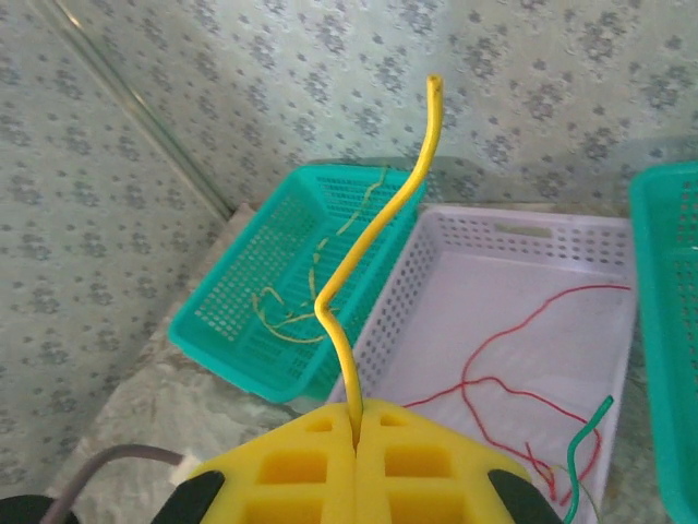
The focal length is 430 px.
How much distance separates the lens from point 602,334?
45.6cm

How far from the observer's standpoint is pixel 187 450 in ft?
1.91

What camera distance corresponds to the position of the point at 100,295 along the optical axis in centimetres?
74.5

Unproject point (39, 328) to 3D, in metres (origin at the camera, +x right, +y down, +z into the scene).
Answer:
(-0.493, 0.104, 0.669)

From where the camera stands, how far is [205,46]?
0.61 m

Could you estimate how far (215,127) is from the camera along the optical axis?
0.76 metres

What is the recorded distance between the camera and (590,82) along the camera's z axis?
17.73 inches

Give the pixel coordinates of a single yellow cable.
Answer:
[370,233]

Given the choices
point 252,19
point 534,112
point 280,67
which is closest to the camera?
point 534,112

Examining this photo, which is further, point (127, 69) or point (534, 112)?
point (127, 69)

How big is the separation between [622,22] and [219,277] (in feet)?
1.85

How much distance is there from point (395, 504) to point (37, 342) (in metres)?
0.80

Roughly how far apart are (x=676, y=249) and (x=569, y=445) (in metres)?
0.26

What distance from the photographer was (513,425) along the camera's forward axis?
438 mm

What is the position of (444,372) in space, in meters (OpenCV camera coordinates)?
(0.111, 0.130, 0.502)

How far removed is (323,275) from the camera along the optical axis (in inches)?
26.76

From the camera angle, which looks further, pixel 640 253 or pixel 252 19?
pixel 252 19

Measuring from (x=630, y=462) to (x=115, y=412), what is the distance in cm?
70.6
